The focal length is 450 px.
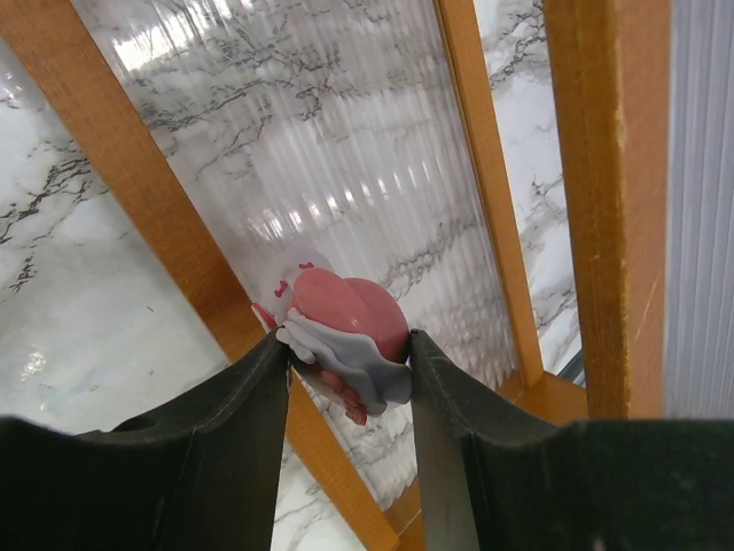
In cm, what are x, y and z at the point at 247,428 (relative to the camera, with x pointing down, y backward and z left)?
(2.8, -8.6, 2.4)

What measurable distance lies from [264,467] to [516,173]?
10.77 inches

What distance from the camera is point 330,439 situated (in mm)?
228

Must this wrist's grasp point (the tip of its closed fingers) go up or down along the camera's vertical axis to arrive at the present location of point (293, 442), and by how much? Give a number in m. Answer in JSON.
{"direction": "down", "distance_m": 0.059}

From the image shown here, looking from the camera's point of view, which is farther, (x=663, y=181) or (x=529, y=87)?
(x=529, y=87)

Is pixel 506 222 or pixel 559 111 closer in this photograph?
pixel 559 111

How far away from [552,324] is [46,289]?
1.207 feet

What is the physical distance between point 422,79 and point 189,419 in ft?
0.703

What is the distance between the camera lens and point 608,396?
0.304 ft

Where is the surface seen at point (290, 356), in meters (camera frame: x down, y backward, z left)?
(0.022, -0.131, 0.023)

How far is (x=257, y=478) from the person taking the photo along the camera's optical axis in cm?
9.4

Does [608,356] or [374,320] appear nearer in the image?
[608,356]

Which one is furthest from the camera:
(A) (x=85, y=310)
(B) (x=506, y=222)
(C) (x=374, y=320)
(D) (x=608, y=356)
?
(B) (x=506, y=222)

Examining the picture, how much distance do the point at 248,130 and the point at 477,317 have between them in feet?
0.670

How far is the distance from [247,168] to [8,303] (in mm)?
98

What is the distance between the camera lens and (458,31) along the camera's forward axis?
0.221 m

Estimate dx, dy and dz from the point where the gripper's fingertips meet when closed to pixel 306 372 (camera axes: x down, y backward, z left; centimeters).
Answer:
(0.8, 1.7, 1.2)

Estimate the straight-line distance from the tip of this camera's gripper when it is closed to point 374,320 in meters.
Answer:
0.023

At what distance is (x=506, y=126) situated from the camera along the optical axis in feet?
0.961

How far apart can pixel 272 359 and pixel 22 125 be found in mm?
115

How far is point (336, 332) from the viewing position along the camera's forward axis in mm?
123

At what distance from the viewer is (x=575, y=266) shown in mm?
78

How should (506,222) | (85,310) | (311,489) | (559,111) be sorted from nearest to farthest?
(559,111)
(85,310)
(311,489)
(506,222)

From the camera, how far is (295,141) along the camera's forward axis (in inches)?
7.90

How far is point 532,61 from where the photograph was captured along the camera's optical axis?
293 millimetres

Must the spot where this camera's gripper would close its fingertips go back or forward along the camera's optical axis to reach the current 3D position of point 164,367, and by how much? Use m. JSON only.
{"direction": "forward", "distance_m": 0.041}

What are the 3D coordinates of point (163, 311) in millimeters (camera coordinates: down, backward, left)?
(13, -184, 85)
